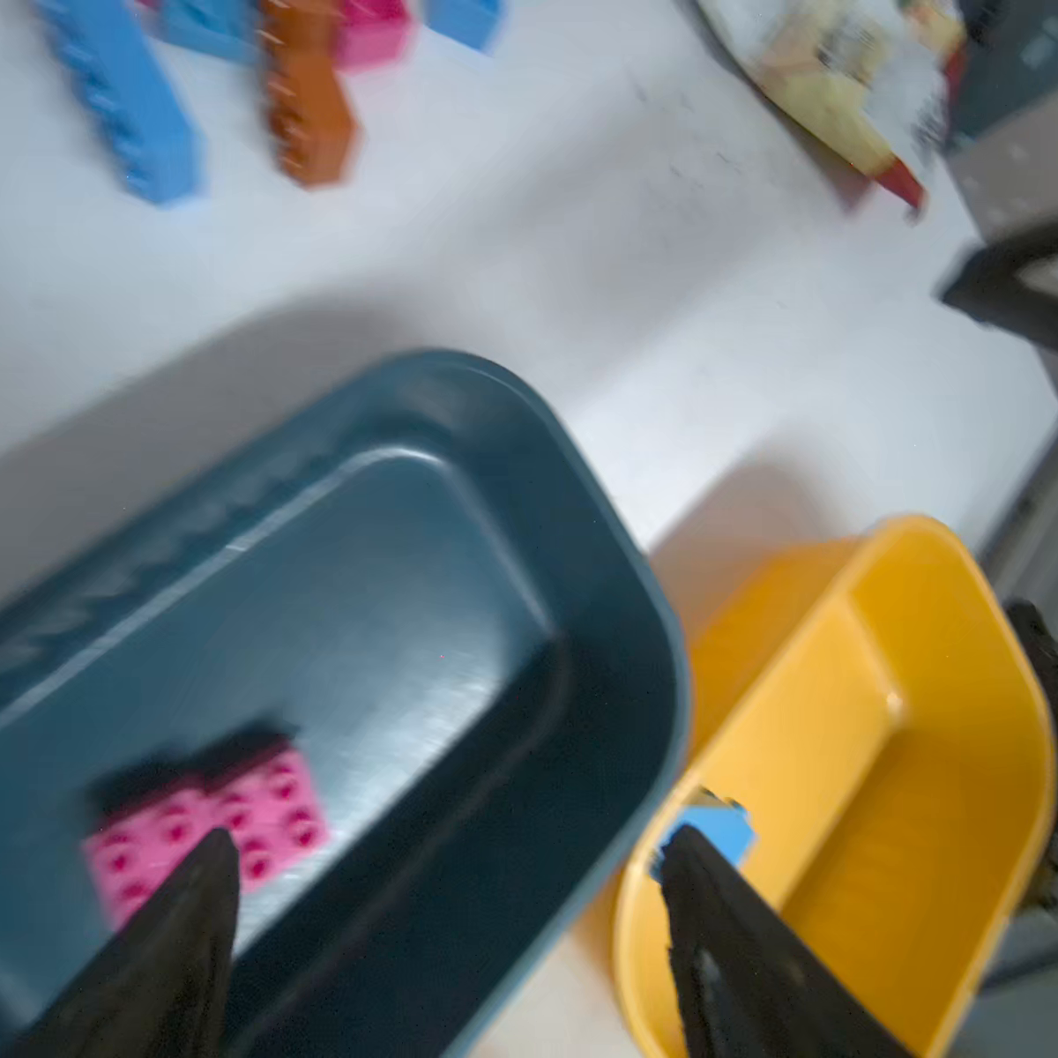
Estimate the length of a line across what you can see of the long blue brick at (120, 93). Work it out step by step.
Actual size ≈ 2.6 cm
Edge pixels: (90, 110), (161, 72)
Apparent size = √((161 - 90)² + (110 - 72)²) = 81 px
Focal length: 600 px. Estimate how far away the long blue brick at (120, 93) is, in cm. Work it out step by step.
Distance from the camera = focal length · actual size / apparent size = 600 · 2.6 / 81 = 19.3 cm
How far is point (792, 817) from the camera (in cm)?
30.2
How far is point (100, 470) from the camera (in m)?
0.207
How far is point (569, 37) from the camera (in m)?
0.299
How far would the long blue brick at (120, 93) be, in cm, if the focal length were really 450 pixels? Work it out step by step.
Distance from the camera = focal length · actual size / apparent size = 450 · 2.6 / 81 = 14.4 cm
